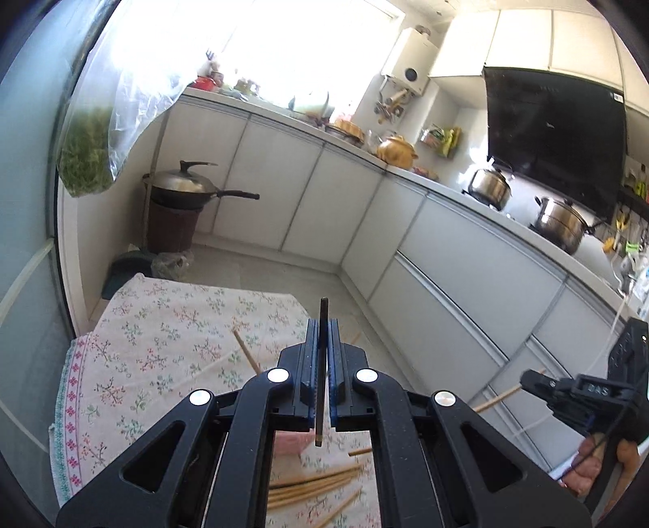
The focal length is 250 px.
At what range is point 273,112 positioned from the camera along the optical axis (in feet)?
3.288

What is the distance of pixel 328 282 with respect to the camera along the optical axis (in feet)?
4.981

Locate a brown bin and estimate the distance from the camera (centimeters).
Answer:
[178,211], 84.0 centimeters

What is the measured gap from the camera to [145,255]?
0.785 metres

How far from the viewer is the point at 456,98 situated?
1371 mm

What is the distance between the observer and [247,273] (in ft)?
4.051

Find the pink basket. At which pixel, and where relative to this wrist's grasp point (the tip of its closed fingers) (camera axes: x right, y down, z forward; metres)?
[290, 440], offset (-0.045, 0.200, 0.145)

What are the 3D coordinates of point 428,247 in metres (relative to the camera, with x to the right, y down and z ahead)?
(0.441, -0.077, 0.999)

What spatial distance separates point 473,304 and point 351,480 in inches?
27.41

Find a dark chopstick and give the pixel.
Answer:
[322, 365]

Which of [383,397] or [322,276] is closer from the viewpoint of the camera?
[383,397]

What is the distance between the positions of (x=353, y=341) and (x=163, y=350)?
32.64 inches

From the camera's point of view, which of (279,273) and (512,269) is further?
(279,273)

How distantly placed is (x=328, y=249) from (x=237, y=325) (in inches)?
41.18

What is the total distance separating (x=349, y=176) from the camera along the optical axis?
129.4 cm

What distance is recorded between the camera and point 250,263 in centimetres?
133.2

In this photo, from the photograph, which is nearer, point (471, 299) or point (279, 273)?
point (471, 299)

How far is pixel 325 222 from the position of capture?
1.406m

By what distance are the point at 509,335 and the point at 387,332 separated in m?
0.605

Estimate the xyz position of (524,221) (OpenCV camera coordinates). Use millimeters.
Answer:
(1088, -240, 1024)
